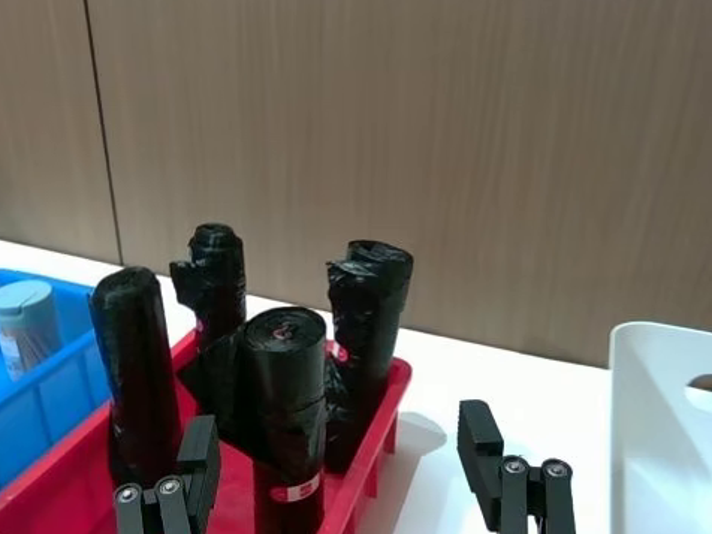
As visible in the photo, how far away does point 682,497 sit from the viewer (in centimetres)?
43.1

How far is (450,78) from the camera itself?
51.5 centimetres

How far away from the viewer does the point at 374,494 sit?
414 millimetres

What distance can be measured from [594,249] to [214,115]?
39.5 centimetres

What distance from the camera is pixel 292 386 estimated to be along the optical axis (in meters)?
0.293

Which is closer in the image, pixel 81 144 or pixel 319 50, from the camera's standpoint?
pixel 319 50

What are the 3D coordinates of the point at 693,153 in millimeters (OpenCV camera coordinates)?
(269, -91, 477)

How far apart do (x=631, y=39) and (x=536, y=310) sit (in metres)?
0.251

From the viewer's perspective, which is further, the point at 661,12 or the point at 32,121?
the point at 32,121

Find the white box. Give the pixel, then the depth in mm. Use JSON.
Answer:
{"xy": [664, 467], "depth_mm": 446}

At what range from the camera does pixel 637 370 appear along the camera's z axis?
1.398ft

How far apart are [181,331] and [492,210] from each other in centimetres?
33.7

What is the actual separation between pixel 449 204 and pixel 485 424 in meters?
0.425

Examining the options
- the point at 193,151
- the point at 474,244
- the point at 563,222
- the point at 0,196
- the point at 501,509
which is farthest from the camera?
the point at 0,196

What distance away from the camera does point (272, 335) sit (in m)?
0.299

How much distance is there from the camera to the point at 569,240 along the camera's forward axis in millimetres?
539

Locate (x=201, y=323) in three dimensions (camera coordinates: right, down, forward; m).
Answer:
(-0.115, 0.042, 0.435)

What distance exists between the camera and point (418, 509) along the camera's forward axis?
1.361 feet
